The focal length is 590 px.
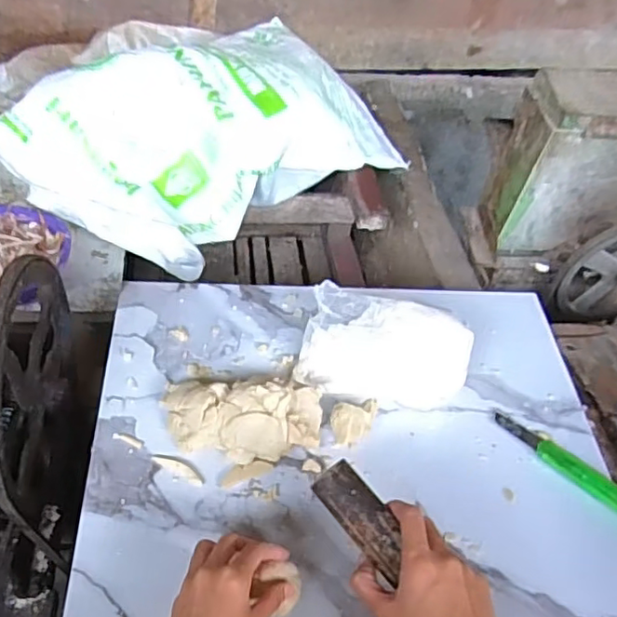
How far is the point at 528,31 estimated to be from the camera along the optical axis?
5.756 feet

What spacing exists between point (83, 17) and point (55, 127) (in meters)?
0.551

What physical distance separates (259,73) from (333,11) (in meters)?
0.576

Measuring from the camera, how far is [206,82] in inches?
43.23

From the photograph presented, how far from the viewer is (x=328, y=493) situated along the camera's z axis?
42.7 centimetres

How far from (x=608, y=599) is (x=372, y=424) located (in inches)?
9.72

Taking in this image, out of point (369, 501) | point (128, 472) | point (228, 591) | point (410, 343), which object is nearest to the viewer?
point (228, 591)

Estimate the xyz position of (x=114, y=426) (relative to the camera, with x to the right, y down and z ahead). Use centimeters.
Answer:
(-19.1, 11.6, 55.3)

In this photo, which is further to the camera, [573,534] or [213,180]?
[213,180]

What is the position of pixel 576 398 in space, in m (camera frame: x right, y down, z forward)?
(0.273, 0.101, 0.650)

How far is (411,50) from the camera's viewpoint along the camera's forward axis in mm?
1707

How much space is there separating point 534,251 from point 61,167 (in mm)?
825

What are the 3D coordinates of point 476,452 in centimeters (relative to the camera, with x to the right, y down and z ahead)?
(16.2, 14.5, 58.9)

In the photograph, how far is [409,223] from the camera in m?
1.265

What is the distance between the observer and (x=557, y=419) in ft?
2.072

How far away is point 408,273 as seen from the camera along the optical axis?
1.249m

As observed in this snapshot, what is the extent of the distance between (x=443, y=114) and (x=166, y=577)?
1542 millimetres

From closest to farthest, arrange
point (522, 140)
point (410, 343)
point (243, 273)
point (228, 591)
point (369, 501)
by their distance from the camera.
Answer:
point (228, 591) < point (369, 501) < point (410, 343) < point (522, 140) < point (243, 273)

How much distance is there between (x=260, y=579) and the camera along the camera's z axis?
0.430m

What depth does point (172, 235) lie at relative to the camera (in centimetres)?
99.0

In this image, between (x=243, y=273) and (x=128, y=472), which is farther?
(x=243, y=273)

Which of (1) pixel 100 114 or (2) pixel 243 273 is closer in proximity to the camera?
(1) pixel 100 114

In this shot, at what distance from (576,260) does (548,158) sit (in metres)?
0.159
